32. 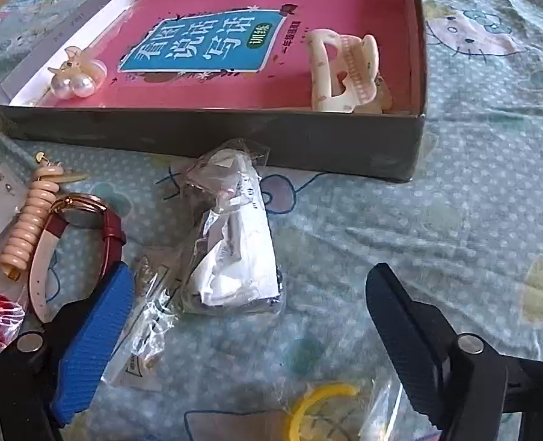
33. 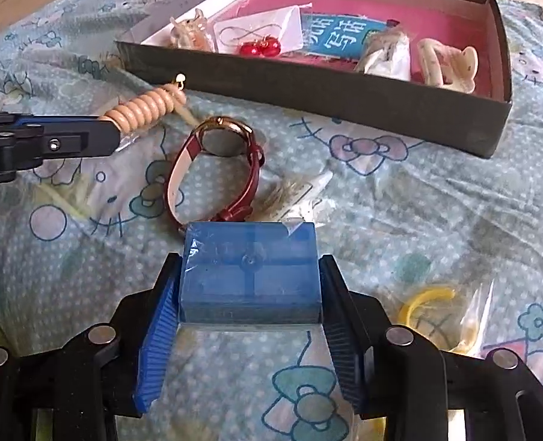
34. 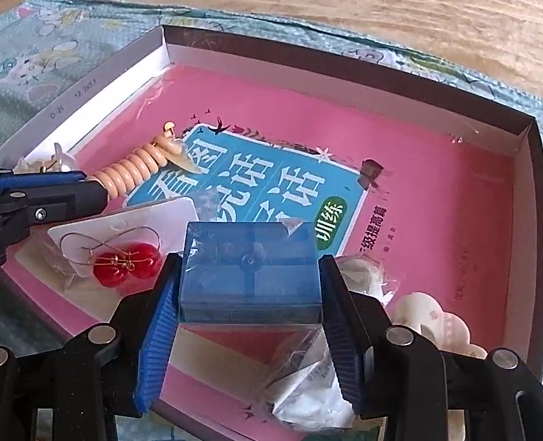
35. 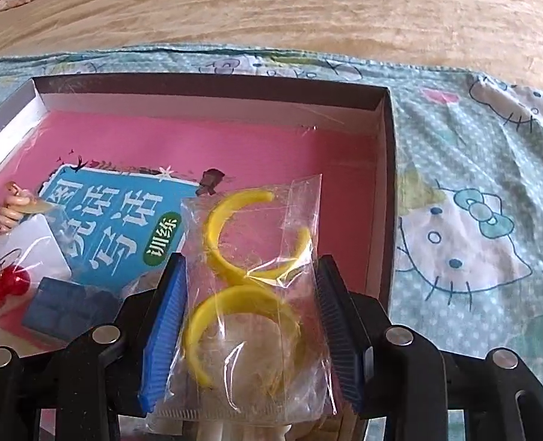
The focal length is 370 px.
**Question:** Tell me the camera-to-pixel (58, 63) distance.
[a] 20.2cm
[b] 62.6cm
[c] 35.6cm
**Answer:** [c] 35.6cm

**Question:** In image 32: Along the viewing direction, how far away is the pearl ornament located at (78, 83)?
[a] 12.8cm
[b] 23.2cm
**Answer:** [b] 23.2cm

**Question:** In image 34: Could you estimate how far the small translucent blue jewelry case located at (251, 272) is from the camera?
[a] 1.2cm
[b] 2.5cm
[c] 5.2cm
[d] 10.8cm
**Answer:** [d] 10.8cm

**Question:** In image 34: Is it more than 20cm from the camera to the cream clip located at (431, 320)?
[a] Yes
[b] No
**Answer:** [b] No

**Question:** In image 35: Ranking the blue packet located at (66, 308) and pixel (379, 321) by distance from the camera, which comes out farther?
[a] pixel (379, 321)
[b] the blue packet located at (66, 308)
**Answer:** [b] the blue packet located at (66, 308)

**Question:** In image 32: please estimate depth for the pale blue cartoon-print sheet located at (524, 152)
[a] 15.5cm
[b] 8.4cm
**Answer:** [a] 15.5cm

